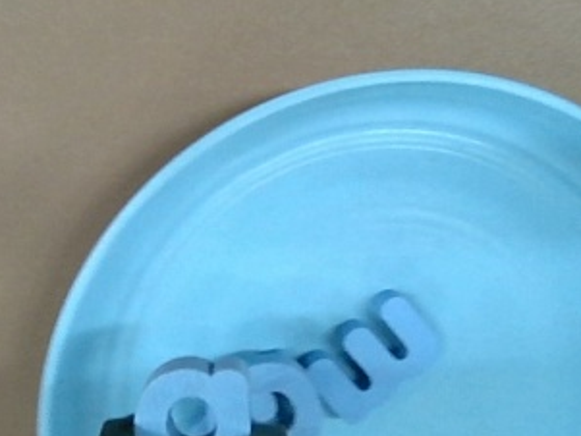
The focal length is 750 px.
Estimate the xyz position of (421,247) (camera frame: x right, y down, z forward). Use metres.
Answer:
(0.038, 0.009, 0.221)

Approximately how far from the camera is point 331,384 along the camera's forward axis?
216 millimetres

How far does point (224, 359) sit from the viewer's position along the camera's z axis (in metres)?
0.158

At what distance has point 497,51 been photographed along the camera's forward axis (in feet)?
0.722

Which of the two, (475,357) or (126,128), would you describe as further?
(475,357)

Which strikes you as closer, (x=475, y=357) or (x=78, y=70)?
(x=78, y=70)

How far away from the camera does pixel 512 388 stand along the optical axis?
234 millimetres

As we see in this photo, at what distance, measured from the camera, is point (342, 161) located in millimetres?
210

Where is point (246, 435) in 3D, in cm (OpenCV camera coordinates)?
(-0.9, 4.4, 15.1)

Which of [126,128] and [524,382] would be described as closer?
[126,128]

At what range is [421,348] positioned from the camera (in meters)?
0.218

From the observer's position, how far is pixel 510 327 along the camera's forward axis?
23.0 cm

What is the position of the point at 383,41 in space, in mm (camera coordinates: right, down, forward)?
(26, -50, 214)

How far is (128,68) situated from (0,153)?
1.68 inches

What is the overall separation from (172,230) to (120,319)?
29mm

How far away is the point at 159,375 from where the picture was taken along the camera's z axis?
0.151m

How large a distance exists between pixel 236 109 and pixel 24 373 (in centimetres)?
9.9

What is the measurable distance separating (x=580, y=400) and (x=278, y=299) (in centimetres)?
10.0

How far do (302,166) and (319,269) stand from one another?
3.1cm

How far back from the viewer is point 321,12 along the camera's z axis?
0.210 meters

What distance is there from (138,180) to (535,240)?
117mm
